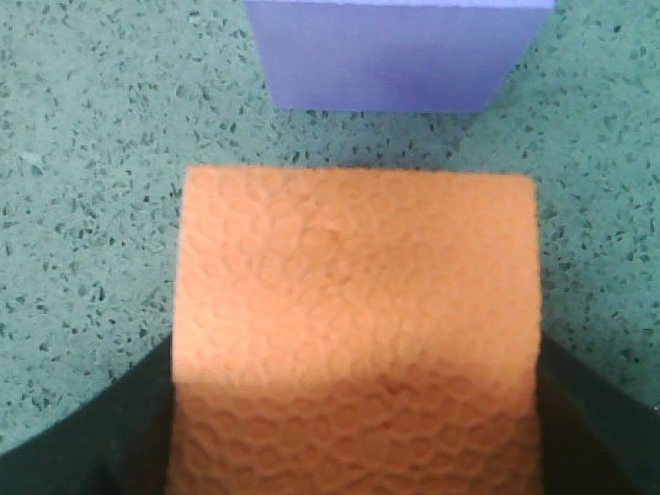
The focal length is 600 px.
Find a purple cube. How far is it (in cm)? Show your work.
Pixel: (362, 31)
Opposite edges: (254, 32), (536, 32)
Apparent size = 536 - 254 = 282 px
Actual size: about 5.9 cm
Depth = focal length * actual size / apparent size = 600 * 5.9 / 282 = 12.6 cm
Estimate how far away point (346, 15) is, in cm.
12.0
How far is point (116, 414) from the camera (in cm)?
8.1
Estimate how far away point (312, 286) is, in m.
0.097
